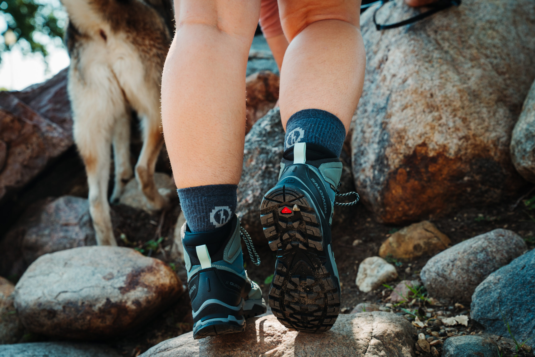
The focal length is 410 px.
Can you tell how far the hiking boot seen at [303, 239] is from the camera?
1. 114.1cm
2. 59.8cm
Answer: 2
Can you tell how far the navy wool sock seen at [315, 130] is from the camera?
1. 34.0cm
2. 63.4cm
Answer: 2
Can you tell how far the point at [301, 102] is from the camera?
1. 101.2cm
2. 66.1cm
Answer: 2
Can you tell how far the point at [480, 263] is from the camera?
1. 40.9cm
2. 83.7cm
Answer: 2
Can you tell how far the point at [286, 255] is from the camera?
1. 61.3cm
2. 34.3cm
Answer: 1
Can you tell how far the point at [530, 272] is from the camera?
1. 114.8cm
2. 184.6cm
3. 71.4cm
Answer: 3
